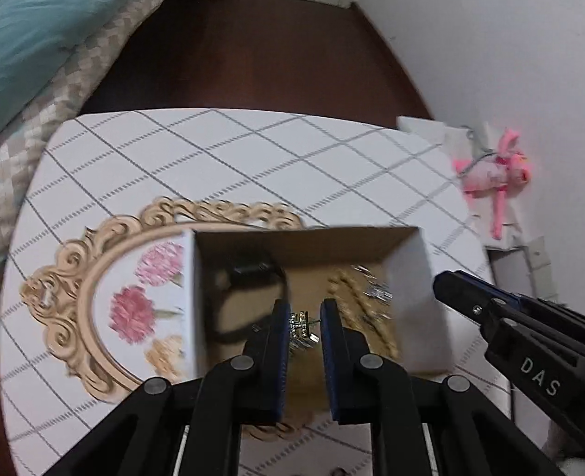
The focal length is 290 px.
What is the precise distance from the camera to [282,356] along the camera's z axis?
8.1cm

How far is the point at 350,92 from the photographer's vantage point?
3.633ft

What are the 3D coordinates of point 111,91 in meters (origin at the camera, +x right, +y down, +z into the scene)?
(-0.730, -0.580, 0.856)

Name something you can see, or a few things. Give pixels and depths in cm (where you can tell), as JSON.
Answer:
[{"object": "black bracelet", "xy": [249, 283]}, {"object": "small sparkly earring", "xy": [302, 327]}, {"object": "pink plush toy", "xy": [499, 177], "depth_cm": 62.7}, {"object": "open cardboard box", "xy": [416, 288], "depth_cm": 21.6}, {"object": "teal blanket", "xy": [22, 11]}, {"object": "gold chain", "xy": [360, 302]}]

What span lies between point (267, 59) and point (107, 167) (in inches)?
43.88

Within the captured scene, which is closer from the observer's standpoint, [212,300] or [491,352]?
[491,352]

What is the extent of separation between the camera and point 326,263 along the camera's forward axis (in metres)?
0.25

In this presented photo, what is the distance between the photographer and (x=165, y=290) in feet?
0.72

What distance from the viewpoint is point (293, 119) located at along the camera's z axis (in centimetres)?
32.8

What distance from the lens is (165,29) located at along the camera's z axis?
3.572ft

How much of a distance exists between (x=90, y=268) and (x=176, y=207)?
4.04 inches

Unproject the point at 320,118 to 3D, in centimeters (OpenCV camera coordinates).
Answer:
(3.5, -15.2, 33.9)

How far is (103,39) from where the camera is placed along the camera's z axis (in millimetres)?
359

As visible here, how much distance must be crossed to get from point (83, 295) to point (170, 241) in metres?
0.10

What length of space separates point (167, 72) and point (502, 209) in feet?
4.30

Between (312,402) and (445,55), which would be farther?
(445,55)

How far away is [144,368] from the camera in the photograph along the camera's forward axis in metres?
0.19
